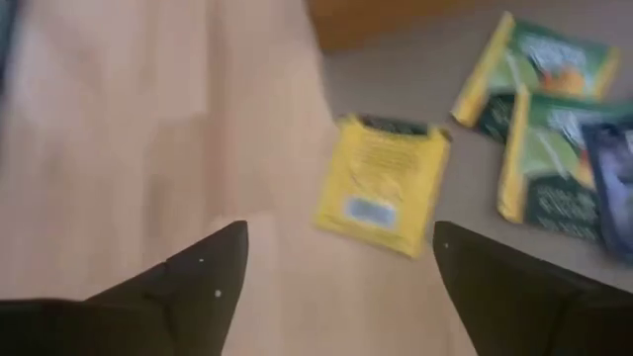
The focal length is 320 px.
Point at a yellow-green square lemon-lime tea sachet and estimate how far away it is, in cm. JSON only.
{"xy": [383, 179], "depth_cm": 18.7}
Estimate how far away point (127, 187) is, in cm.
23.1
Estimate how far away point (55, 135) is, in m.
0.26
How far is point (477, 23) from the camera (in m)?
0.21
